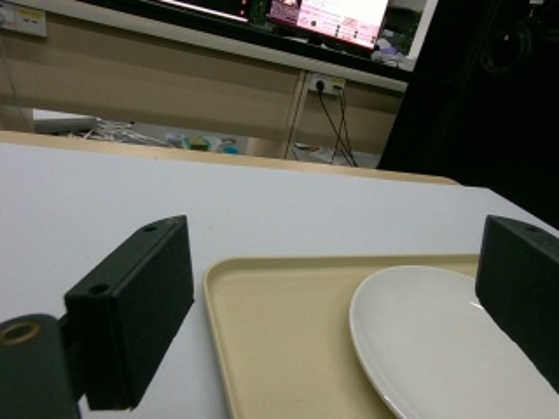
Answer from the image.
- Can you tell how far the plate seen at (434, 341) is from the camera in mm? Roughly is fine.
- 291 mm.
- Tell me the distance between the camera and pixel (180, 264). [mm] Roughly is fine.
- 98 mm.
- Which is farther out, the tray seen at (276, 341) or pixel (392, 102)?
- Pixel (392, 102).
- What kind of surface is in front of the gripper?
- It is a smooth white tabletop with a light wood-coloured edge.
- Range to pixel (231, 56) in mm? Roughly is fine.
- 1396 mm.
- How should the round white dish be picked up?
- Grip it gently by the rim and keep it level while lifting so that it doesn't slip or knock against anything.
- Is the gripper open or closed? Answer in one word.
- Open
